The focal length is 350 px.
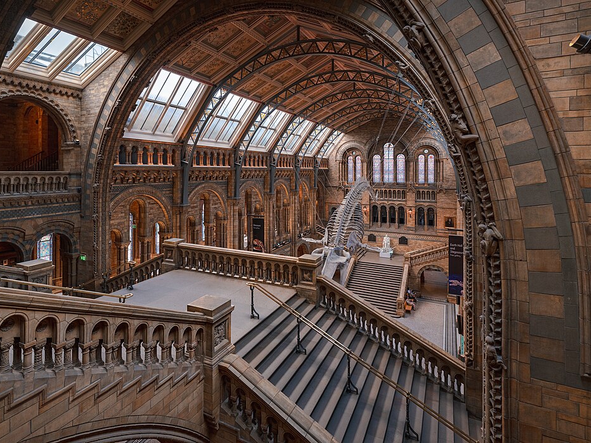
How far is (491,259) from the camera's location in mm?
3666

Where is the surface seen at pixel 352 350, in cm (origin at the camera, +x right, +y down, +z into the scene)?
(115, 261, 716)

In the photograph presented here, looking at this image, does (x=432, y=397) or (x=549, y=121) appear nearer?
(x=549, y=121)

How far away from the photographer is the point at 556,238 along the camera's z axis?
331 cm

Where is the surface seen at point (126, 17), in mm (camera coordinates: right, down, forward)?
(-5575, -6728, 11700)

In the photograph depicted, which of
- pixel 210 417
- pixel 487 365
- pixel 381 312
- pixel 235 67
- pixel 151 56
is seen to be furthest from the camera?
pixel 235 67

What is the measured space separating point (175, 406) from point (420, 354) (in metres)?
4.96

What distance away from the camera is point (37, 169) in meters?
15.6

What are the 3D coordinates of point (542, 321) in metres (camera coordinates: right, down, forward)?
(2.35, 0.95, 3.39)

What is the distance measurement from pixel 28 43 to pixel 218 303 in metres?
11.1

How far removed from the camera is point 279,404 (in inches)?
192

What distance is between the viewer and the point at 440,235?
33.1 metres

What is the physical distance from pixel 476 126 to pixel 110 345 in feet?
14.7

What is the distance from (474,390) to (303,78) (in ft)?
56.5

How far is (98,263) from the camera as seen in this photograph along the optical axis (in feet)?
44.1

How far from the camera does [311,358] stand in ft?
21.1

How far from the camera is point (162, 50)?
39.6 ft

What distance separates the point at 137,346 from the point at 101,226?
35.6ft

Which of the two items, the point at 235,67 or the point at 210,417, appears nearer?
the point at 210,417

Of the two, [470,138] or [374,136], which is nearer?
[470,138]

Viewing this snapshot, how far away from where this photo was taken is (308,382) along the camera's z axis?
579 centimetres

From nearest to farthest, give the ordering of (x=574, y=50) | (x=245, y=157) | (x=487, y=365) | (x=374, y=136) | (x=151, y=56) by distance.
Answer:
(x=574, y=50)
(x=487, y=365)
(x=151, y=56)
(x=245, y=157)
(x=374, y=136)

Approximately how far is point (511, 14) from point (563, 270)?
8.14 feet
